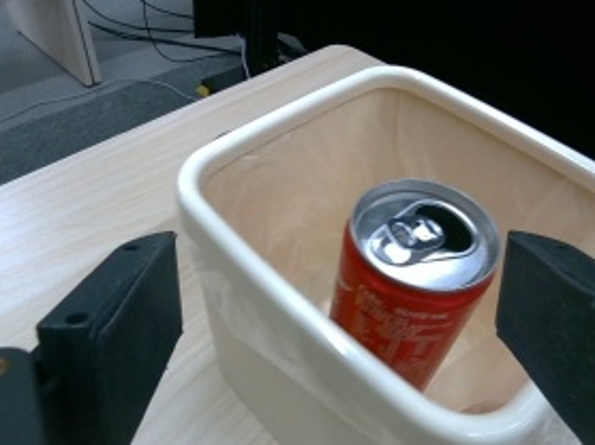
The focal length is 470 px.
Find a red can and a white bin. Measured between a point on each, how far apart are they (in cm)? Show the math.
Red can: at (420, 234), depth: about 16.8 cm
White bin: at (272, 185), depth: about 23.8 cm
Offset across the image: about 6.3 cm
Depth offset = 23.8 - 16.8 = 7.0 cm
Total distance = sqrt(offset across the image^2 + depth offset^2) = sqrt(6.3^2 + 7.0^2) = 9.4 cm
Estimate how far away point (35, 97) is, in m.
1.534
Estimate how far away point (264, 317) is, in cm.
16.4
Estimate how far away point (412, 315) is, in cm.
15.8
